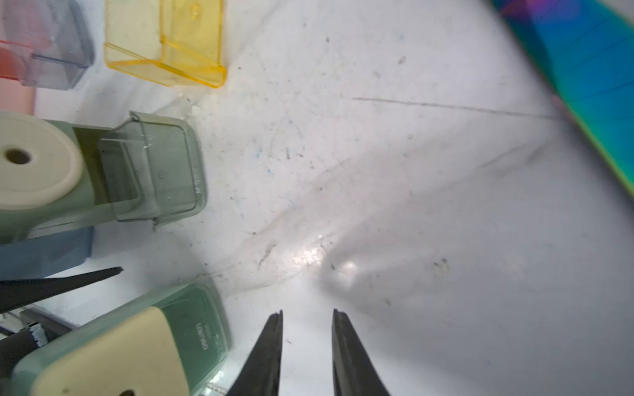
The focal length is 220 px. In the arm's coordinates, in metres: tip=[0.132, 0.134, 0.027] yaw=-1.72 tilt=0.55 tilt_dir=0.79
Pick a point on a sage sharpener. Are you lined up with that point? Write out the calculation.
Sage sharpener: at (51, 215)
Spot straight below the gripper: (327, 298)
Error right in the image ≈ -0.152 m
Error up in the image ≈ 0.035 m
Image right, in the arm's axes = (cos(yaw), sin(yaw)) = (cos(-1.72), sin(-1.72)) = (-0.149, -0.989)
Image up, in the arm's axes = (-sin(yaw), cos(yaw)) = (0.989, -0.149)
Move = error right × image right + error up × image up = -0.152 × (-0.149, -0.989) + 0.035 × (0.989, -0.149) = (0.057, 0.145) m
Goal = tip + move = (0.132, 0.134) + (0.057, 0.145) = (0.189, 0.279) m
Length of the move = √(0.057² + 0.145²) = 0.156 m
Lined up (within 0.02 m)? 0.156 ≥ 0.02, so no
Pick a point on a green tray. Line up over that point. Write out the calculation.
Green tray: at (192, 329)
Spot straight below the gripper: (327, 298)
Error right in the image ≈ -0.077 m
Error up in the image ≈ -0.029 m
Image right, in the arm's axes = (cos(yaw), sin(yaw)) = (cos(-1.72), sin(-1.72)) = (-0.149, -0.989)
Image up, in the arm's axes = (-sin(yaw), cos(yaw)) = (0.989, -0.149)
Move = error right × image right + error up × image up = -0.077 × (-0.149, -0.989) + (-0.029) × (0.989, -0.149) = (-0.017, 0.080) m
Goal = tip + move = (0.132, 0.134) + (-0.017, 0.080) = (0.115, 0.214) m
Length of the move = √((-0.017)² + 0.080²) = 0.082 m
Lined up already (within 0.02 m)? 0.082 ≥ 0.02, so no
